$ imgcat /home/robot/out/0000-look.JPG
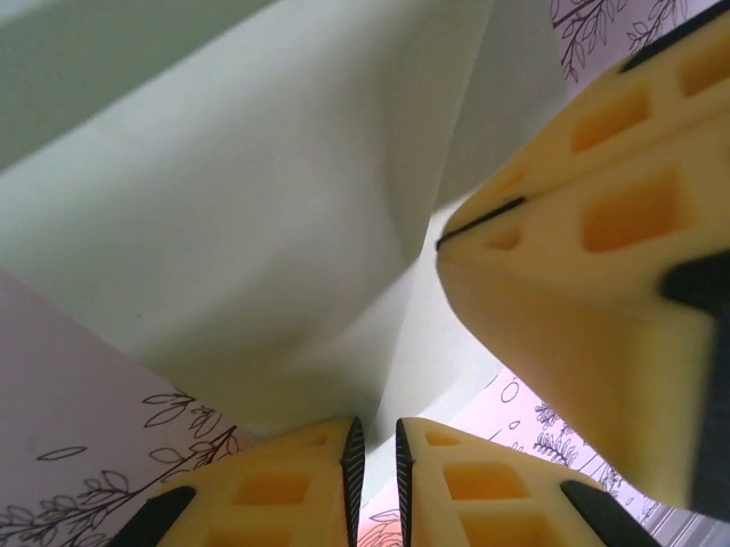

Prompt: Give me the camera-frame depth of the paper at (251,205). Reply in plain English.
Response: From the lens, the paper at (251,205) is about 71 millimeters away.

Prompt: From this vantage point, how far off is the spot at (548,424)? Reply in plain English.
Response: The z-distance from the camera to the spot at (548,424) is 132 millimeters.

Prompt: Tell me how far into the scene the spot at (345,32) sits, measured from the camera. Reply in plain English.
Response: The depth of the spot at (345,32) is 71 millimeters.

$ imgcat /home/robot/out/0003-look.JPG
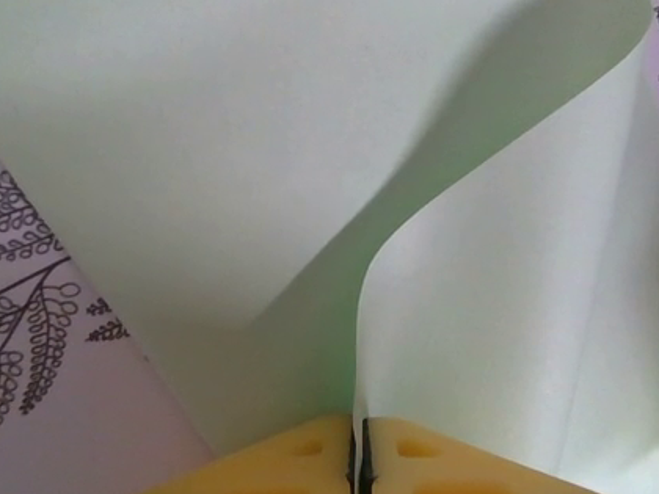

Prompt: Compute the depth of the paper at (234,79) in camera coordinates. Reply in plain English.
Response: In this image, the depth of the paper at (234,79) is roughly 82 millimeters.

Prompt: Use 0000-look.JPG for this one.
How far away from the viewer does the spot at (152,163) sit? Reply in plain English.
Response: From the lens, the spot at (152,163) is about 62 millimeters away.

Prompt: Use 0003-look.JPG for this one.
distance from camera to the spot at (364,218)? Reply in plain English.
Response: The camera sees the spot at (364,218) at a depth of 92 millimeters.

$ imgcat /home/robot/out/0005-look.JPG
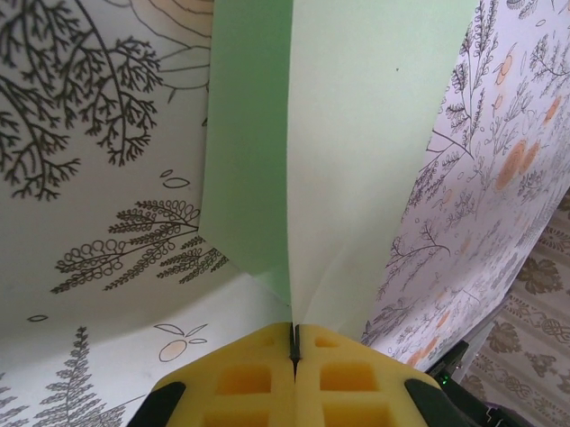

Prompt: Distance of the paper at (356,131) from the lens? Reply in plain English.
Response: The range from the camera to the paper at (356,131) is 100 millimeters.

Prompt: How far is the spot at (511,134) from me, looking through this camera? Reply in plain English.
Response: Measured from the camera, the spot at (511,134) is 219 millimeters away.

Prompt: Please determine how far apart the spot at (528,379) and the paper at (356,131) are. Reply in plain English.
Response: The distance of the spot at (528,379) from the paper at (356,131) is about 742 millimeters.

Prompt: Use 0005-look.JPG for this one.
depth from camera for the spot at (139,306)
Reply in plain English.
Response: The range from the camera to the spot at (139,306) is 88 millimeters.

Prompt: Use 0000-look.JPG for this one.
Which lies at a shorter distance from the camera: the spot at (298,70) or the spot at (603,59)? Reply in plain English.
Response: Between the spot at (603,59) and the spot at (298,70), the nearer to the camera turns out to be the spot at (298,70).

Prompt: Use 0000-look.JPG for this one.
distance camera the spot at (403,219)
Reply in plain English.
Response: Looking through the camera, the spot at (403,219) is about 86 millimeters away.

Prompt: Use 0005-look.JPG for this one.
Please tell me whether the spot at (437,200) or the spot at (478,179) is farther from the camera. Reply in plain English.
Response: Checking the spot at (437,200) against the spot at (478,179), the farther from the camera turns out to be the spot at (478,179).

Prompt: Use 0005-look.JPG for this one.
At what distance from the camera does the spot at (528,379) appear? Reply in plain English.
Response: The spot at (528,379) lies at roughly 622 millimeters from the camera.

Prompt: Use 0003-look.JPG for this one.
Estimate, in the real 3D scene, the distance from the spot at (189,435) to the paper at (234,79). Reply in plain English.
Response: The paper at (234,79) lies at a distance from the spot at (189,435) of about 50 millimeters.

